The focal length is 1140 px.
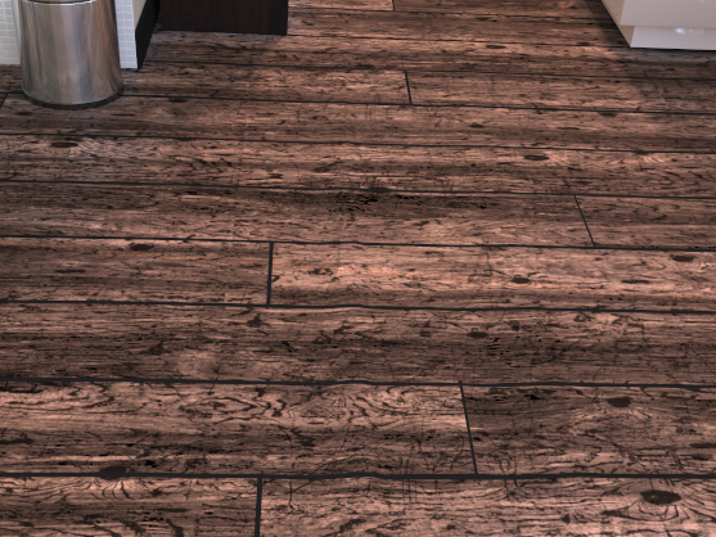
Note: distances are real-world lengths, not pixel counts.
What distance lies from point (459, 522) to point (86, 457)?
52 centimetres

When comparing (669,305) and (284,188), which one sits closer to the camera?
(669,305)

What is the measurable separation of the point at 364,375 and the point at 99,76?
43.5 inches

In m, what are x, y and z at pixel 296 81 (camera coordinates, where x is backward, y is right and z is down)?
(-2.72, -0.15, -0.45)

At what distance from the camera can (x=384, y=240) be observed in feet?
6.95

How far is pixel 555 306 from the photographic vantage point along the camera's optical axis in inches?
77.2

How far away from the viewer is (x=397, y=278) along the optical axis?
6.61 feet

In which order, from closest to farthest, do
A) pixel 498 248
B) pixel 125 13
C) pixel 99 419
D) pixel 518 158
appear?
pixel 99 419 < pixel 498 248 < pixel 518 158 < pixel 125 13

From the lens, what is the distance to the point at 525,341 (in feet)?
6.14

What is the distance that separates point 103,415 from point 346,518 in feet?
1.32

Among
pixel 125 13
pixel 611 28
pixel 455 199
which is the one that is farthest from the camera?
pixel 611 28

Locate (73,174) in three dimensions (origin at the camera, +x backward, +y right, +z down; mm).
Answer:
(-2281, -563, -188)

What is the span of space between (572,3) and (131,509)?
2.28 meters

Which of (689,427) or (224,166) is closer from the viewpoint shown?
(689,427)

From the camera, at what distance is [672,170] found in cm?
242

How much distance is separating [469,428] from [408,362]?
0.17m

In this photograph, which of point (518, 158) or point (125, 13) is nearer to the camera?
point (518, 158)

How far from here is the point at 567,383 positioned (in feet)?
5.85

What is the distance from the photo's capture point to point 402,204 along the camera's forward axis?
7.34 ft

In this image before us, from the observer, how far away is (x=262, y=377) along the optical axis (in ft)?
5.79

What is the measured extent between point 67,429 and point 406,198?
0.88 metres

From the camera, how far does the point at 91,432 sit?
165cm

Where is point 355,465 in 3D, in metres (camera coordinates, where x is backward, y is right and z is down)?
(-1.61, 0.00, 0.28)
